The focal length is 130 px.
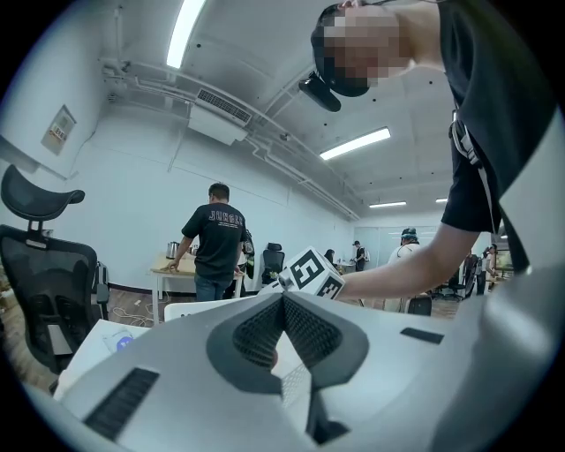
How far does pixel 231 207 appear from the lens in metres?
1.12

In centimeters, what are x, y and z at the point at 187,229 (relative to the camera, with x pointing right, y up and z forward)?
(-74.1, -3.0, 92.2)

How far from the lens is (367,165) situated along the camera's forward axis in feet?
11.29

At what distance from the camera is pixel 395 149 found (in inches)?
99.53

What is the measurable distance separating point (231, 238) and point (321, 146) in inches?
130.16

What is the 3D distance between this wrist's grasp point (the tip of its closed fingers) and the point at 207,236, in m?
1.02

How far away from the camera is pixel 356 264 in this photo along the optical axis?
4830 mm

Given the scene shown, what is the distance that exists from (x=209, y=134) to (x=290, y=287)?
2.89 m

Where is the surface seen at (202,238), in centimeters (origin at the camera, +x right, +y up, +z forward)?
(-62.3, -10.0, 95.7)

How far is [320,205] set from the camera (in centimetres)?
444.7

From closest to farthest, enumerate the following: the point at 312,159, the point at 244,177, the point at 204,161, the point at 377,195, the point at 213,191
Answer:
the point at 213,191 → the point at 204,161 → the point at 244,177 → the point at 312,159 → the point at 377,195

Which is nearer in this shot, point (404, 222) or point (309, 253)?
point (309, 253)

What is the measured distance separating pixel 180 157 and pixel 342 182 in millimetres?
4759

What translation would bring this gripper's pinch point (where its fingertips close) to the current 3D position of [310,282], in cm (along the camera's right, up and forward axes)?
(3.6, -3.4, 8.7)

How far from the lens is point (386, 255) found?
14.085 ft

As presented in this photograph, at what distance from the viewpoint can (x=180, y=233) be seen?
1970 millimetres

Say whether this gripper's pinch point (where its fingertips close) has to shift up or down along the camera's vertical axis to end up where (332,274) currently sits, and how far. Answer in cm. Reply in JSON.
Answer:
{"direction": "down", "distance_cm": 2.2}

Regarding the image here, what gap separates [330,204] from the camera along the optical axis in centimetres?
461.2

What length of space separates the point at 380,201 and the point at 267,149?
528.7cm

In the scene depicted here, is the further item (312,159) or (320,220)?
(320,220)

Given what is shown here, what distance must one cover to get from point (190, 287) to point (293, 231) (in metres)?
2.72

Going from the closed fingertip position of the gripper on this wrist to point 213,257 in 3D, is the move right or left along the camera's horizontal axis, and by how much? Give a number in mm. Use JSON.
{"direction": "left", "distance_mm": 546}

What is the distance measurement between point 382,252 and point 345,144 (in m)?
4.49

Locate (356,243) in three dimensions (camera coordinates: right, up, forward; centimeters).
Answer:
(311.3, -71.7, 515.4)

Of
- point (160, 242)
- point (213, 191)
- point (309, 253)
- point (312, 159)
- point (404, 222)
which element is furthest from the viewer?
point (404, 222)

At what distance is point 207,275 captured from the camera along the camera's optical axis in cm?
94.5

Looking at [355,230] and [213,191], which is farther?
[355,230]
